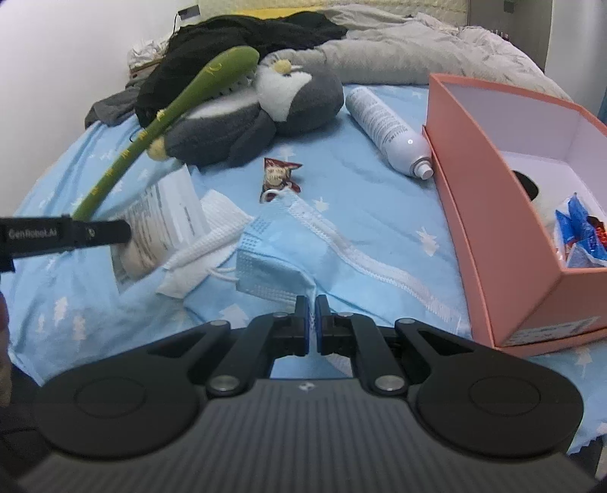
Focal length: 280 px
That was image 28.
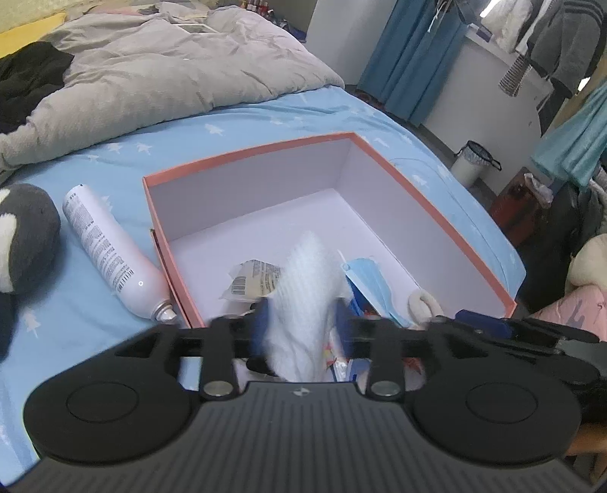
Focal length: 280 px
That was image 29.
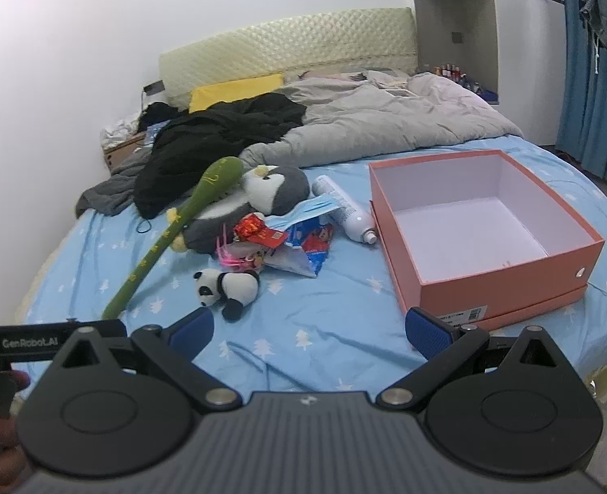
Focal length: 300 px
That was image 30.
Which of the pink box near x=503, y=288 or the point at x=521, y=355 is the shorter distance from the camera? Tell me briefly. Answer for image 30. The nearer one is the point at x=521, y=355.
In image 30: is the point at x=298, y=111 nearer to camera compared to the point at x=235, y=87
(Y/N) Y
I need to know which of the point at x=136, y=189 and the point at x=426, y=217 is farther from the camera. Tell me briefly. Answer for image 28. The point at x=136, y=189, it's more distant.
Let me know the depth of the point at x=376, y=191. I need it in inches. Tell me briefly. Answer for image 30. 20.4 inches from the camera.
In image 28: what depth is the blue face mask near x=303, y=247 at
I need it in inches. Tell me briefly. The depth is 6.9 inches.
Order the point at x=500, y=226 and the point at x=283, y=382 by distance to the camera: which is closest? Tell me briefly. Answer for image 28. The point at x=283, y=382.
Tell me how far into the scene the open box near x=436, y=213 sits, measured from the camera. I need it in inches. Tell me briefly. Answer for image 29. It's about 13.2 inches away.
